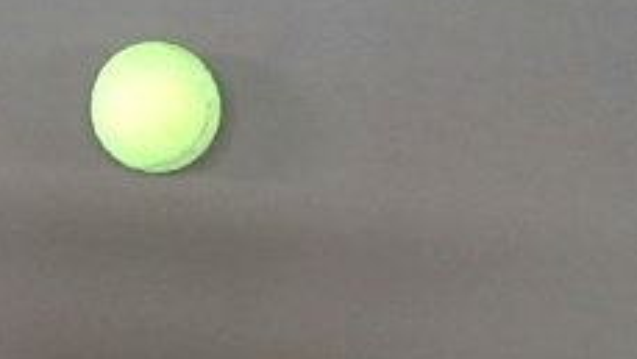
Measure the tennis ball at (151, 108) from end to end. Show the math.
Physical size ~ 6.5 cm
Opposite edges: (90, 108), (221, 108)
Size in the image = 221 - 90 = 131 px
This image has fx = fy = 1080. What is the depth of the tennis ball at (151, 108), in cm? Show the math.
Depth = focal length * physical size / size in the image = 1080 * 6.5 / 131 = 53.6 cm
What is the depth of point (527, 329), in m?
0.59
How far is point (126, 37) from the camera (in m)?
0.57
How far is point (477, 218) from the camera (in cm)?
58.1
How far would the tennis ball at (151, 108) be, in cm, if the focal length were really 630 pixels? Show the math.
Depth = focal length * physical size / size in the image = 630 * 6.5 / 131 = 31.3 cm
